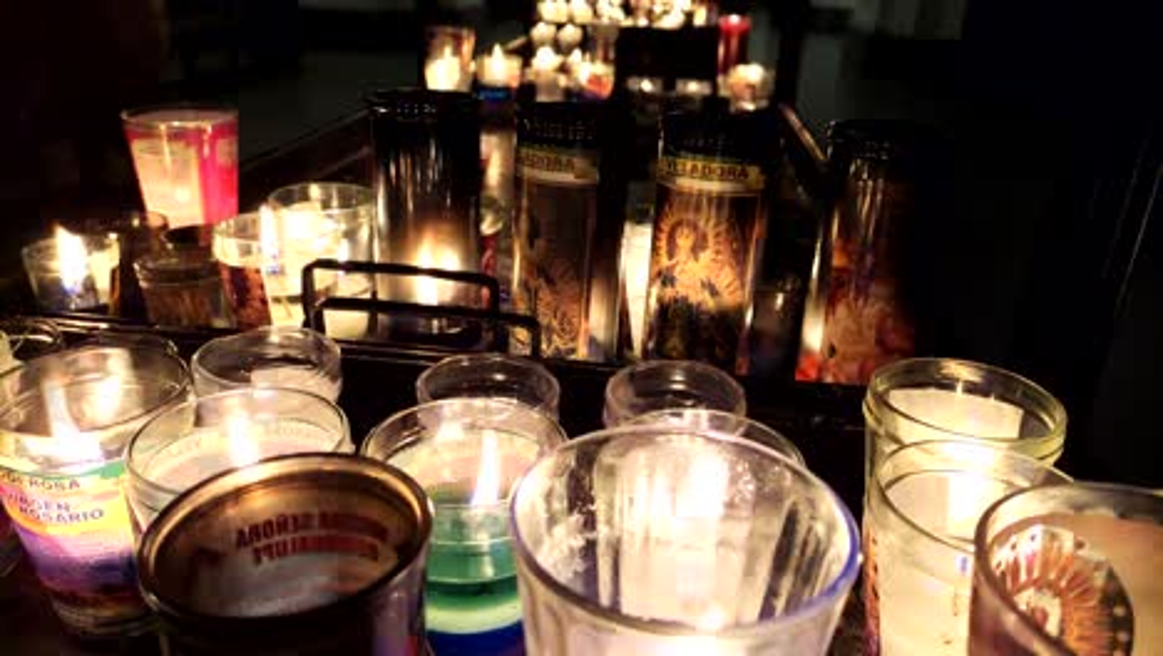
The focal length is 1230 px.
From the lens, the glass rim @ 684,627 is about 24.6 cm away.
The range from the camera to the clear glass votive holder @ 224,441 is 36.5 cm.
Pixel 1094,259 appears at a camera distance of 47.7 cm.
